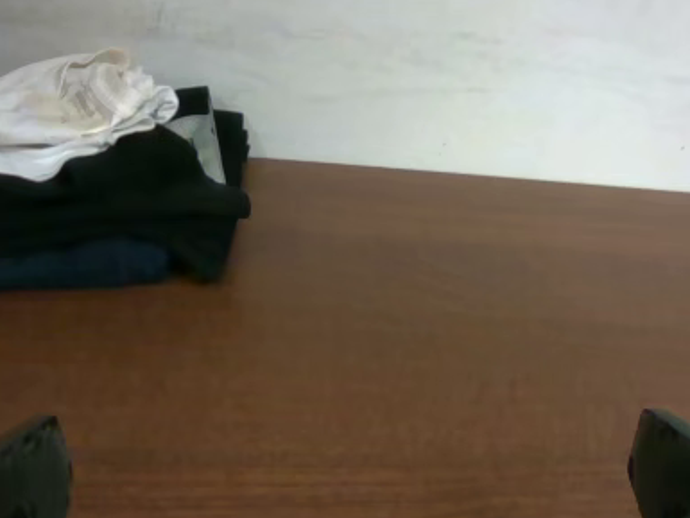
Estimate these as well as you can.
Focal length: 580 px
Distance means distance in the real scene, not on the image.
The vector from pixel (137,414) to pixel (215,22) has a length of 38.5 centimeters.
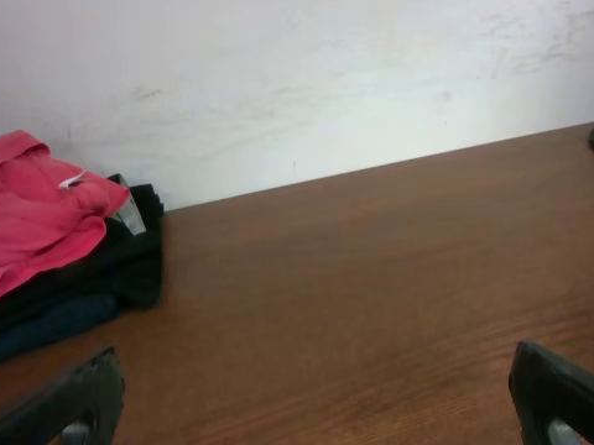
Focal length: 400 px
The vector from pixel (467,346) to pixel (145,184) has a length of 47.7 centimeters.
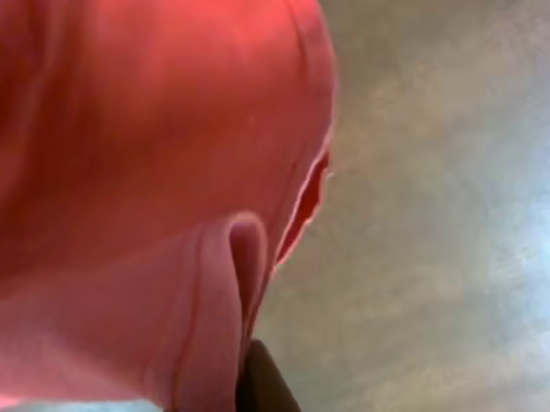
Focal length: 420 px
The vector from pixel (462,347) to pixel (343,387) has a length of 7.4 centimeters.
